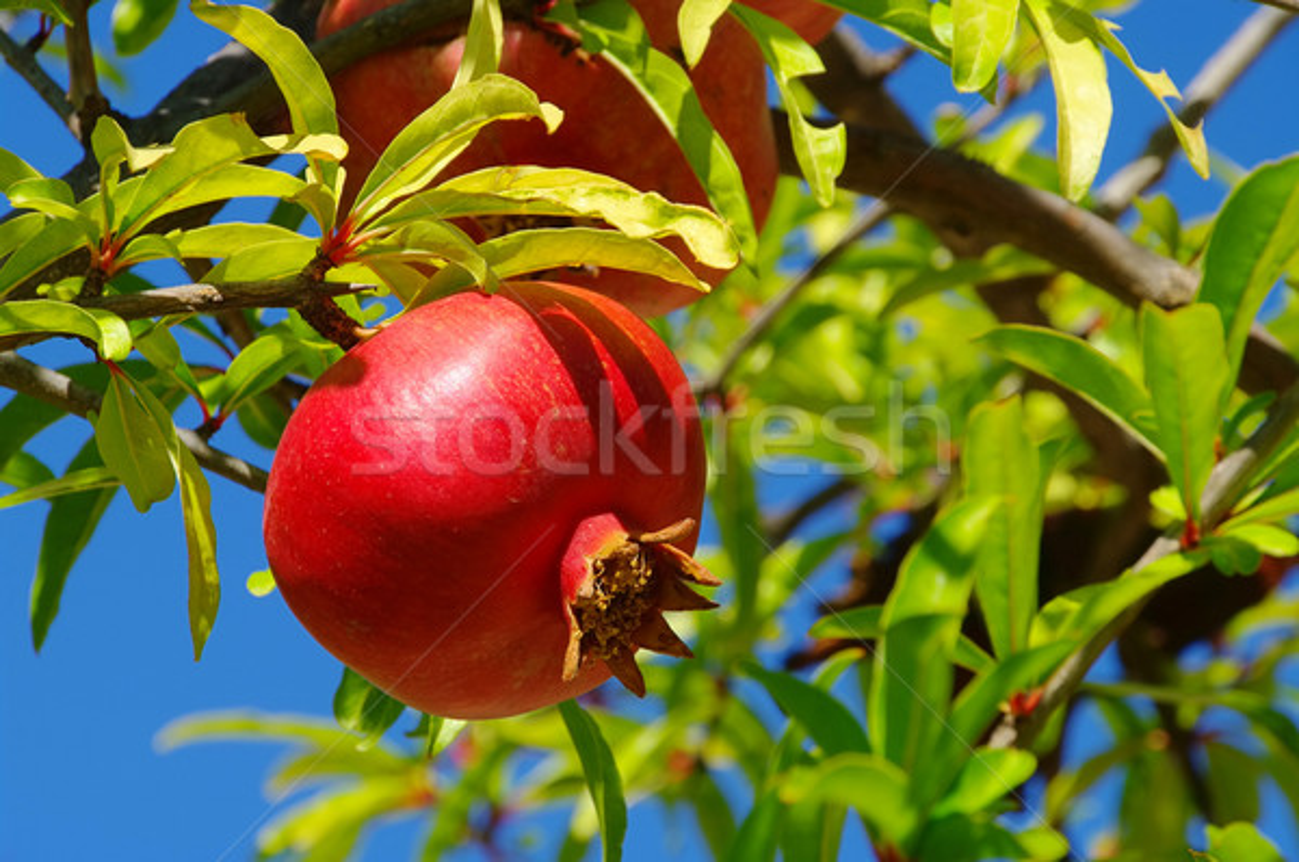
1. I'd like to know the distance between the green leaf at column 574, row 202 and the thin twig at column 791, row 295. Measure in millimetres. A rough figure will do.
276mm
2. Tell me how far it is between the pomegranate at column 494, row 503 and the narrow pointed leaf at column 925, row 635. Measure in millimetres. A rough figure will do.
119mm
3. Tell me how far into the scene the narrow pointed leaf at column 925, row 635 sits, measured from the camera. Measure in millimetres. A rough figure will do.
489mm
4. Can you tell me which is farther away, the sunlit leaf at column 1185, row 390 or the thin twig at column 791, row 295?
The thin twig
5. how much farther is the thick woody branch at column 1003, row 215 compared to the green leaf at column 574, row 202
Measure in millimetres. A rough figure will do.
157mm
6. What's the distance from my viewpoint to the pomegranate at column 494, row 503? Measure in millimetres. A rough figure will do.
416mm
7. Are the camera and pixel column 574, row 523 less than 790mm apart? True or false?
True
